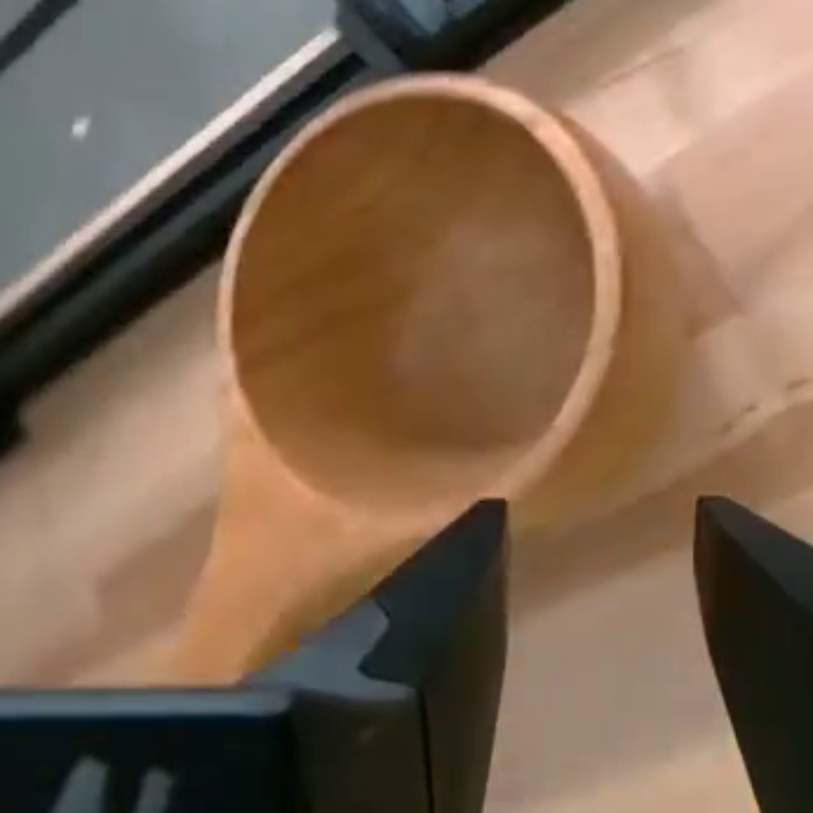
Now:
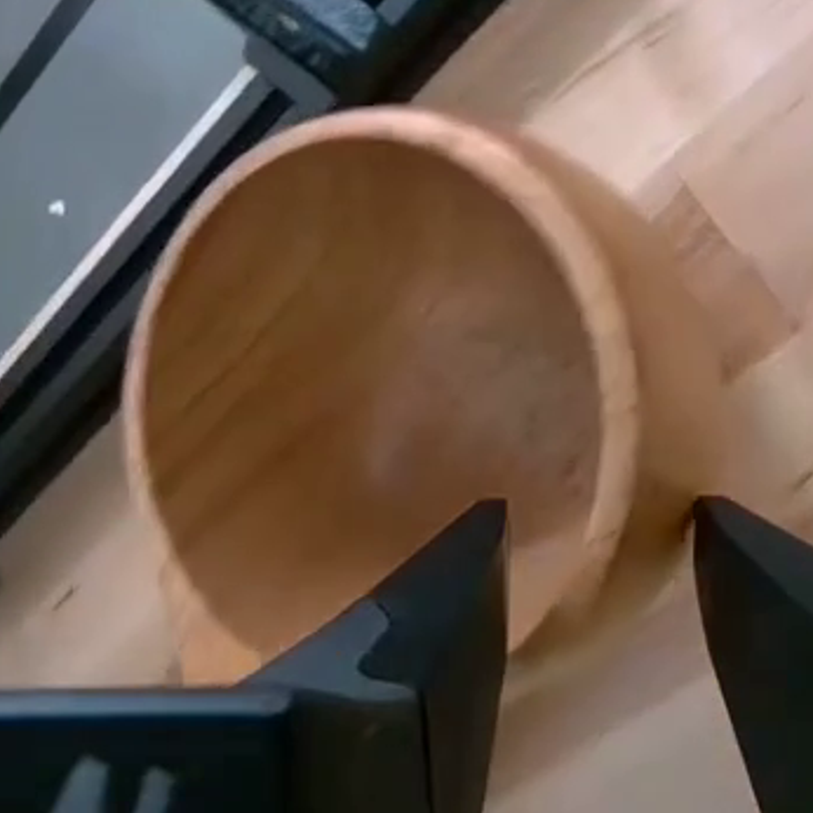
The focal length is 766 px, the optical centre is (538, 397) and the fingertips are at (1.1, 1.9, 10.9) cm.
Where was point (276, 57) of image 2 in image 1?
[359, 26]
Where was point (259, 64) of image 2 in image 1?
[344, 29]
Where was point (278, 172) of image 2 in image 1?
[387, 112]
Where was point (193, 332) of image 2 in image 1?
[281, 220]
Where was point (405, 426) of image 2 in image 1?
[430, 335]
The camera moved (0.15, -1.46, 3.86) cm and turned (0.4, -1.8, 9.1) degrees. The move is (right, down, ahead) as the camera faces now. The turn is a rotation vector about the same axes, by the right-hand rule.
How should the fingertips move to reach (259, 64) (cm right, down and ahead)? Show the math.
Same point in image 1: (344, 29)
Lens distortion: small
Corrected for the turn = (344, 29) rotated by (-0.4, 1.8, -9.1) degrees = (315, 72)
Shift in x = 315 - 259 = 56 px
Pixels from centre = 315 - 538 = -223 px
Depth = (focal length · move right - pixels from centre · move ahead) / shift = (766 · 0.15 - (-223) · 3.86) / 56 = (114.9 - (-860.78)) / 56 = 975.68 / 56 = 17.4 cm
Right of the camera = (x - centre x) · depth / focal length = (259 - 538) · 17.4 / 766 = -6.3 cm
Down from the camera = (y - centre y) · depth / focal length = (64 - 397) · 17.4 / 766 = -7.6 cm
Offset = (right, down, depth) - fingertips = (-6.3, -7.6, 17.4) - (1.1, 1.9, 10.9) = (-7.4, -9.5, 6.5) cm
Would the fingertips close on that exact spot? no
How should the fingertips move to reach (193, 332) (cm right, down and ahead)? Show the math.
Same point in image 1: (281, 220)
Lens distortion: small
Corrected for the turn = (281, 220) rotated by (-0.4, 1.8, -9.1) degrees = (284, 268)
Shift in x = 284 - 193 = 91 px
Pixels from centre = 284 - 538 = -254 px
Depth = (focal length · move right - pixels from centre · move ahead) / shift = (766 · 0.15 - (-254) · 3.86) / 91 = (114.9 - (-980.44)) / 91 = 1095.34 / 91 = 12.0 cm
Right of the camera = (x - centre x) · depth / focal length = (193 - 538) · 12.0 / 766 = -5.4 cm
Down from the camera = (y - centre y) · depth / focal length = (332 - 397) · 12.0 / 766 = -1.0 cm
Offset = (right, down, depth) - fingertips = (-5.4, -1.0, 12.0) - (1.1, 1.9, 10.9) = (-6.5, -2.9, 1.1) cm
Would the fingertips close on that exact spot? no
